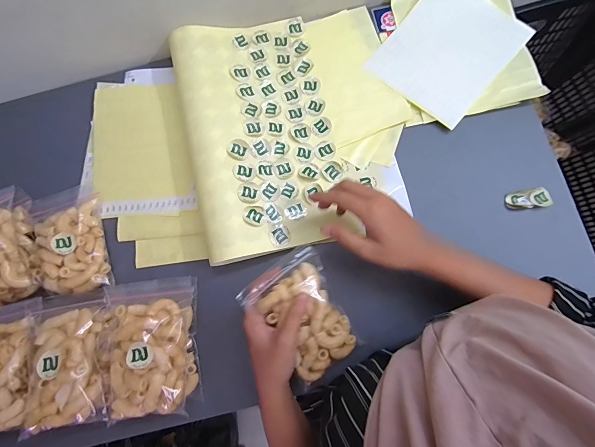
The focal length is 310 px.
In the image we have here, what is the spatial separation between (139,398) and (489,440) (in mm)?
318

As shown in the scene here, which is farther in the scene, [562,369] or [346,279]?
[346,279]

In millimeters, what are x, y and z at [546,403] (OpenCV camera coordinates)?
(144, 104, 181)

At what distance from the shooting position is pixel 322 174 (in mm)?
416

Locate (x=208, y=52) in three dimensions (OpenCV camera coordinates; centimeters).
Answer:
(-12.1, -23.3, 42.6)

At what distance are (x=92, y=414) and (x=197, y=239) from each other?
217 millimetres

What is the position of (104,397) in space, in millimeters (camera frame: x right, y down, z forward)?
(-209, 188, 339)

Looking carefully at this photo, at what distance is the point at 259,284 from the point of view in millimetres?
344

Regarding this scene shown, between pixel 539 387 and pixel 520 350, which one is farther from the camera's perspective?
pixel 520 350

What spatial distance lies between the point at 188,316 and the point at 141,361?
0.064 meters

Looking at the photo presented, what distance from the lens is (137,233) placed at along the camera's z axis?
427 millimetres

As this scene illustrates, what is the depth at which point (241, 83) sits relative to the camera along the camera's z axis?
0.428m

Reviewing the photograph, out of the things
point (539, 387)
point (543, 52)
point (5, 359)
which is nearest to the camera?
point (539, 387)

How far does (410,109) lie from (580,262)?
283mm

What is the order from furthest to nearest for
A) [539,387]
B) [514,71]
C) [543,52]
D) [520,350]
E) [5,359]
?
1. [543,52]
2. [514,71]
3. [5,359]
4. [520,350]
5. [539,387]

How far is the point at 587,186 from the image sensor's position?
73.6cm

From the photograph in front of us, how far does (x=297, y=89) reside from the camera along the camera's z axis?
0.441 meters

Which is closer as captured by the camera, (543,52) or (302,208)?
(302,208)

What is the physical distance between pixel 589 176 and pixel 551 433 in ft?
2.638

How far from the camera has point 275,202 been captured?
0.398m

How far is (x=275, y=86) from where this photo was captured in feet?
1.441

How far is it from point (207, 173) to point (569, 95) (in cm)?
84.2

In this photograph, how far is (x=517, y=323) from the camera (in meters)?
0.235
